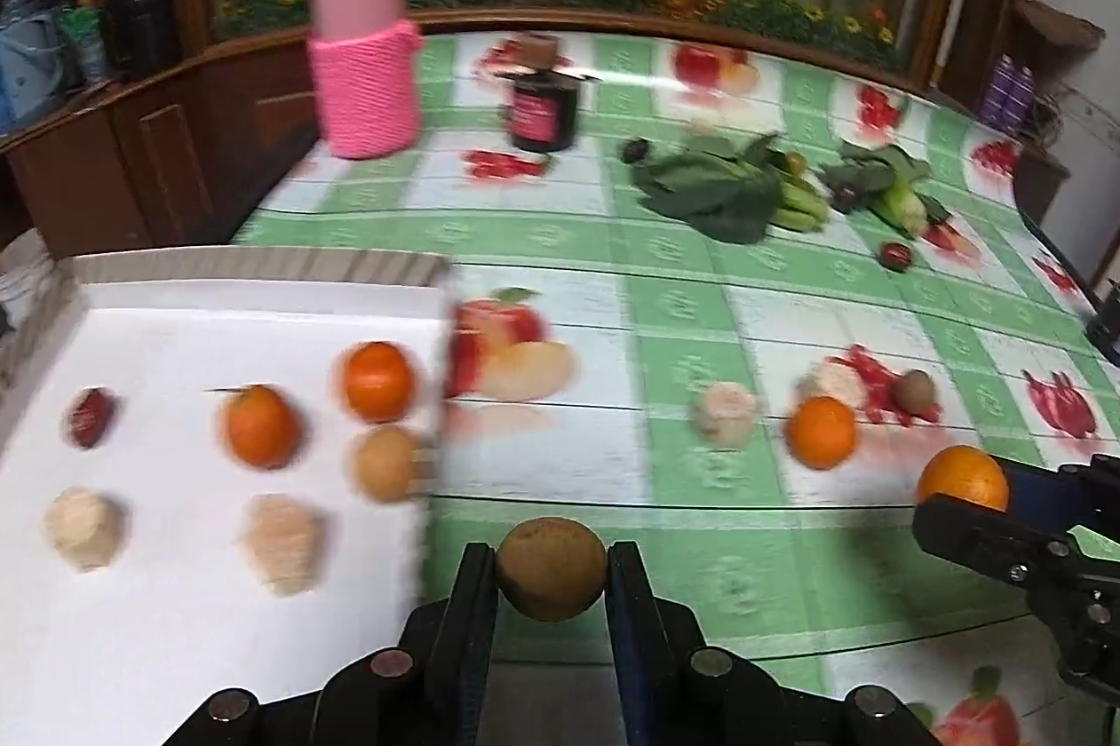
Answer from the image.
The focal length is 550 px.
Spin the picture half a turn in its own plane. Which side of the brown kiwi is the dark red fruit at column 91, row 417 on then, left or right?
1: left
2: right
2
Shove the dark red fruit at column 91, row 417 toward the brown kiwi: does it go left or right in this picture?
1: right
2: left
1
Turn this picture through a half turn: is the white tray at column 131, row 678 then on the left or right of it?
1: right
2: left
1
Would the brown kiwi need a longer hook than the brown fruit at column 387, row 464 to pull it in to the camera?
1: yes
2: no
2
